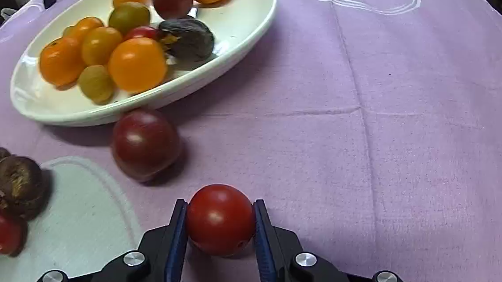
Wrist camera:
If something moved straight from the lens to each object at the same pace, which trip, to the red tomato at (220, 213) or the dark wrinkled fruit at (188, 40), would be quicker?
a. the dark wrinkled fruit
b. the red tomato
b.
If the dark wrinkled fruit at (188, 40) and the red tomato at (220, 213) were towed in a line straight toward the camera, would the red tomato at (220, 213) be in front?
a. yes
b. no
a.
